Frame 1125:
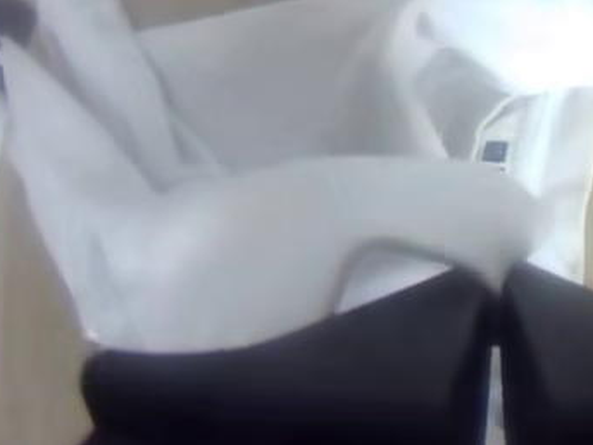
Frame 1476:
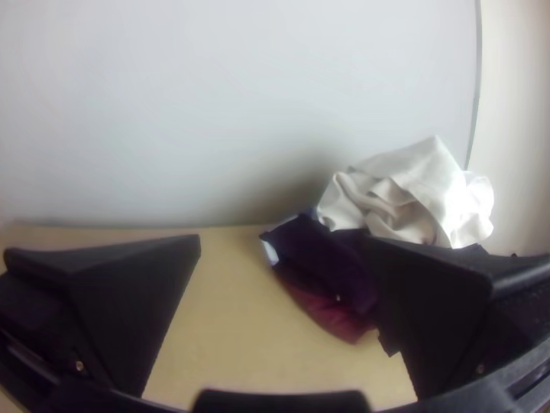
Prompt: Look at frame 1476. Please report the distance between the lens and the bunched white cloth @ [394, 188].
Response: From where the picture was taken, the bunched white cloth @ [394, 188] is about 29.9 centimeters away.

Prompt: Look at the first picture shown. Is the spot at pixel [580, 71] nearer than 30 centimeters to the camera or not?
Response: Yes

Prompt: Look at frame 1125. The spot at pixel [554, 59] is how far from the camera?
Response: The spot at pixel [554, 59] has a depth from the camera of 17.7 centimeters.

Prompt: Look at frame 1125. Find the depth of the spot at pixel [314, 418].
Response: The distance from the camera to the spot at pixel [314, 418] is 4.2 centimeters.

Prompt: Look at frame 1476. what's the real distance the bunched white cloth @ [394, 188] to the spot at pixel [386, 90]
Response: A string stretched from the bunched white cloth @ [394, 188] to the spot at pixel [386, 90] would measure 33.7 centimeters.

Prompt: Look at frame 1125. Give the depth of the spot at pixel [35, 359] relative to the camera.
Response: Relative to the camera, the spot at pixel [35, 359] sits at a depth of 49.7 centimeters.

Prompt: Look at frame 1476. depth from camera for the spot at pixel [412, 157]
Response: The spot at pixel [412, 157] appears at a camera distance of 31.7 centimeters.

